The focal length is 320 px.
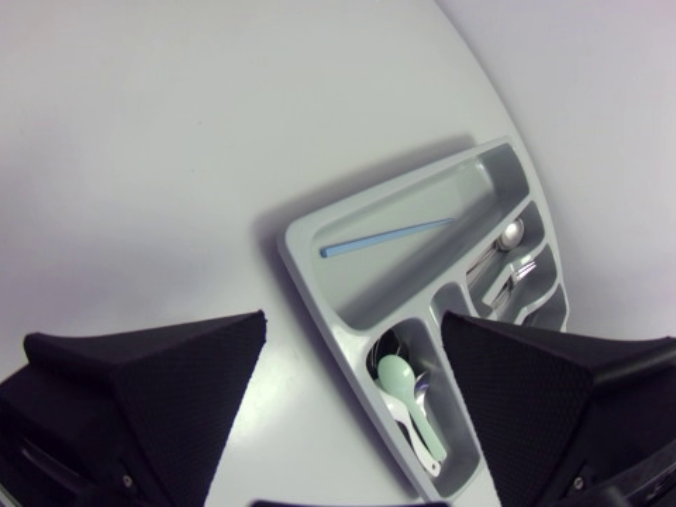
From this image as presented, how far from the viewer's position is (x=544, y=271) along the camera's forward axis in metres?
0.39

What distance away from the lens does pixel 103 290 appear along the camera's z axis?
0.480ft

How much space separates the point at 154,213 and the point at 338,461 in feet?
0.70

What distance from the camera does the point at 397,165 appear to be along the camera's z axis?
0.31 meters

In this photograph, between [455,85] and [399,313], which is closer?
[399,313]

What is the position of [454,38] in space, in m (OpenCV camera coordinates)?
(0.225, -0.424, 0.498)

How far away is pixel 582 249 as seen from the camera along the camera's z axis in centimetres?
60.2

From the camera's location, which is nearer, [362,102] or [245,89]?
[245,89]

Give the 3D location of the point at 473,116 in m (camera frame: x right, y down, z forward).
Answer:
(0.215, -0.218, 0.445)

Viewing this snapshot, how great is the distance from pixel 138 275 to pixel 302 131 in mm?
166

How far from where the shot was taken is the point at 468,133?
416 millimetres

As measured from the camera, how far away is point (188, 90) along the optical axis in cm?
19.5

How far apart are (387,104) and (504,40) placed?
1.446ft

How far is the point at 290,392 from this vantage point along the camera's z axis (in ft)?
0.66

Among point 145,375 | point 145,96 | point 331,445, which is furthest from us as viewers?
point 331,445

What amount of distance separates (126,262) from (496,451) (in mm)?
194

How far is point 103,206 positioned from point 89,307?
0.197 ft

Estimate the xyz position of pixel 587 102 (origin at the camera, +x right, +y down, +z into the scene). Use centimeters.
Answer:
(49.6, -29.8, 44.0)

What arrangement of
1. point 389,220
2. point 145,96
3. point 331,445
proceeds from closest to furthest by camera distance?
point 145,96, point 331,445, point 389,220

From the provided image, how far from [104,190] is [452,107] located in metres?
0.43

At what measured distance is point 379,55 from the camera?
33.4cm

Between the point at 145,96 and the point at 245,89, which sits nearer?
the point at 145,96

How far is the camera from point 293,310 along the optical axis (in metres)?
0.21
